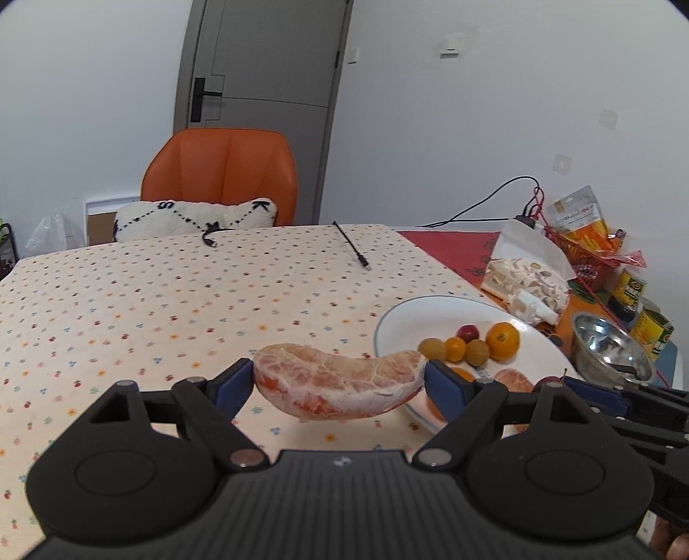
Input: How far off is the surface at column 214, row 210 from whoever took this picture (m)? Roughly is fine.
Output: 0.82 m
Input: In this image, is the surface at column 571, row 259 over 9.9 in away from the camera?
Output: yes
